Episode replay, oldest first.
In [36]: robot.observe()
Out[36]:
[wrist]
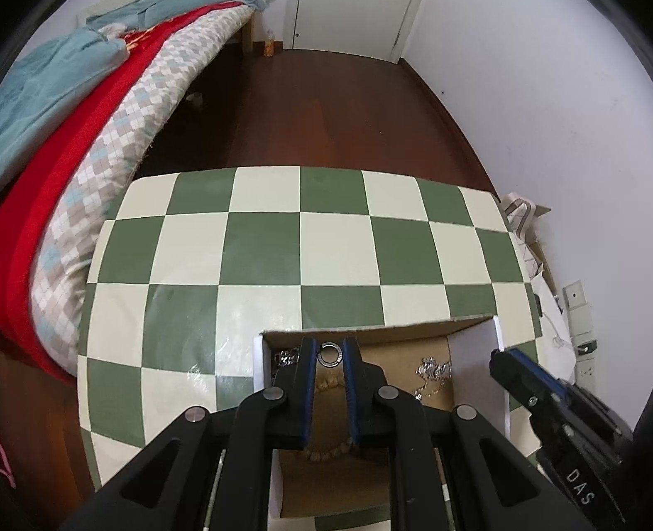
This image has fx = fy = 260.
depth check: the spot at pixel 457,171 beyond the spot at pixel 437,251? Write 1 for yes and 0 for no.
1
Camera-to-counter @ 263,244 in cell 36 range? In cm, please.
23.3 centimeters from the camera.
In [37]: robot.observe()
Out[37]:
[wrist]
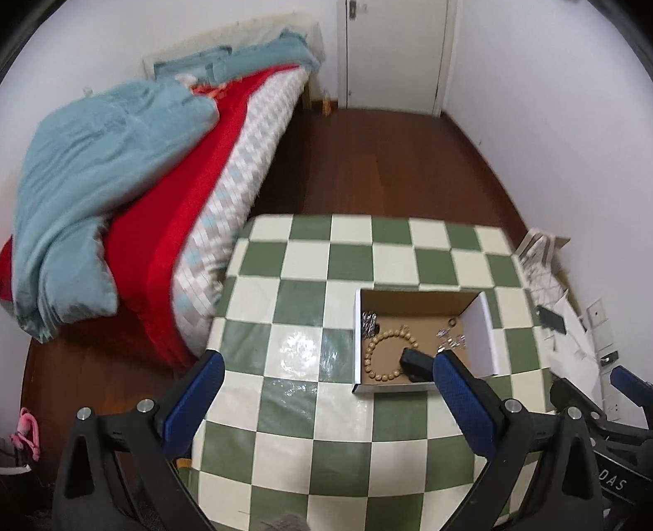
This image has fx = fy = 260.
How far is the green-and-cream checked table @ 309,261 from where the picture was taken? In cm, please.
I'd say 41.9 centimeters.
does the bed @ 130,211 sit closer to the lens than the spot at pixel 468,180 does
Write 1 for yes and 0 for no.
1
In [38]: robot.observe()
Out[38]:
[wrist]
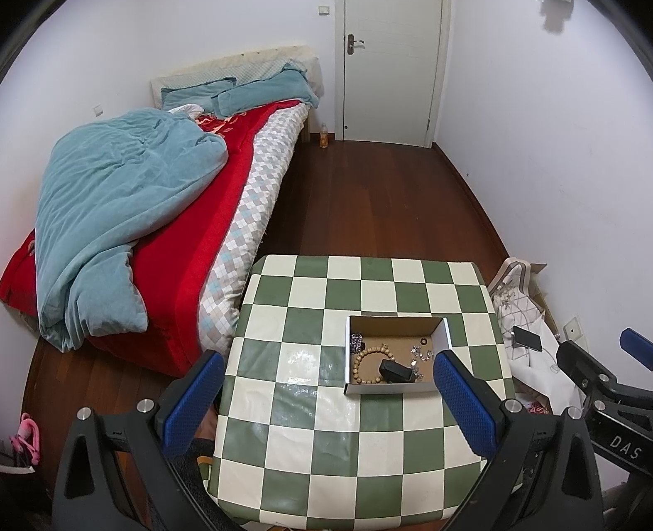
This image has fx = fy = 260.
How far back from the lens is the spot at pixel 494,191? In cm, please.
It's about 122.1 centimeters away.
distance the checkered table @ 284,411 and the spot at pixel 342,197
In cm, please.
I'd say 131.9 centimeters.
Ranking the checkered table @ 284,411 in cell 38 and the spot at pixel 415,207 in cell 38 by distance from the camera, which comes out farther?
The more distant is the spot at pixel 415,207 in cell 38.
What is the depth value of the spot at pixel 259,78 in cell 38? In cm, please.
Around 158.4 centimeters.
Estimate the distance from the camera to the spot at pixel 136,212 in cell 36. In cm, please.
Somewhere near 22.6 centimeters.
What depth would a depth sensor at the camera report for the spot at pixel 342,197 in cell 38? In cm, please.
Maybe 150.5 centimeters.
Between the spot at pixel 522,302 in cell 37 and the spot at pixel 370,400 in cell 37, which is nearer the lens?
Pretty sure it's the spot at pixel 370,400 in cell 37.
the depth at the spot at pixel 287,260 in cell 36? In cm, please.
Its depth is about 23.0 centimeters.
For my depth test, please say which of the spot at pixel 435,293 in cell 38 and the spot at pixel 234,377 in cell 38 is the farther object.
Farther: the spot at pixel 435,293 in cell 38
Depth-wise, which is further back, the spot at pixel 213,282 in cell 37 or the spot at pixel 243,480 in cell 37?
Farther: the spot at pixel 213,282 in cell 37
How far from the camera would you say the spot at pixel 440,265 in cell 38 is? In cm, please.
57.6 centimeters or so.
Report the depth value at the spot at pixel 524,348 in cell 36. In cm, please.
Approximately 23.1 centimeters.
